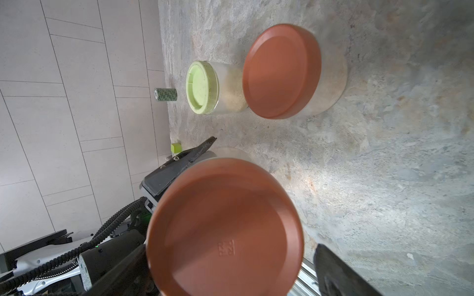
Prompt: Is the gap between the fingertips and the rust-red lid smaller than 7 millimetres?
A. Yes
B. No
Response: B. No

